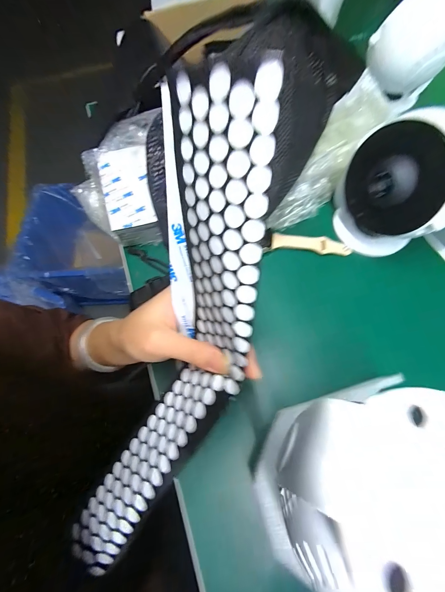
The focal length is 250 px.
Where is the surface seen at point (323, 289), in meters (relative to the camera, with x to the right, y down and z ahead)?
(0.118, -0.007, 0.291)

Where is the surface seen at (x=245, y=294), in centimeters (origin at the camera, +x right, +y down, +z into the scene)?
(1.1, -0.1, 12.7)

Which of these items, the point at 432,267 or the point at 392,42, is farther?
the point at 392,42

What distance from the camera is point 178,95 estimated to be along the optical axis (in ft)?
0.35

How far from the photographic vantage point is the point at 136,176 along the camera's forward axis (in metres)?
0.30

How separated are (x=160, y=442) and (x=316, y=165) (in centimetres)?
30.0

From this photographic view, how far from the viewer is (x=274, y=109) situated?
0.09 m

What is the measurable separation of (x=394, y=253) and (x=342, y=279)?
6.9cm

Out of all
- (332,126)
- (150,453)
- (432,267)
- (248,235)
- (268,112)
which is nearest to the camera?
(268,112)

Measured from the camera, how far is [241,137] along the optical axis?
99 millimetres

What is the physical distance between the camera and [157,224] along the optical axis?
0.921 ft

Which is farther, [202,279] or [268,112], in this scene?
[202,279]

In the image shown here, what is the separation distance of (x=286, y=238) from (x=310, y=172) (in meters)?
0.07

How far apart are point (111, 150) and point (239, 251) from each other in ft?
0.95

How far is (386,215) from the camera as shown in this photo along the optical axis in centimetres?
24.5

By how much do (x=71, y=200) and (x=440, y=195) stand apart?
1168 millimetres

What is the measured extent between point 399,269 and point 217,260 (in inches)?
9.55

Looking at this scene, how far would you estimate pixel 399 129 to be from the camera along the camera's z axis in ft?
0.71

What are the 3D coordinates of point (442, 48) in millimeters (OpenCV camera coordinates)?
(271, -307, 309)

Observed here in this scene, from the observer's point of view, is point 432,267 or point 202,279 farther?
point 432,267

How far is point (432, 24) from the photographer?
0.30 m

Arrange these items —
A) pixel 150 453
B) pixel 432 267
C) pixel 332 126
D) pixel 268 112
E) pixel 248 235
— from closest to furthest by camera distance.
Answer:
pixel 268 112 → pixel 248 235 → pixel 150 453 → pixel 432 267 → pixel 332 126

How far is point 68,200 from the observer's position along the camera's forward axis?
1005 millimetres
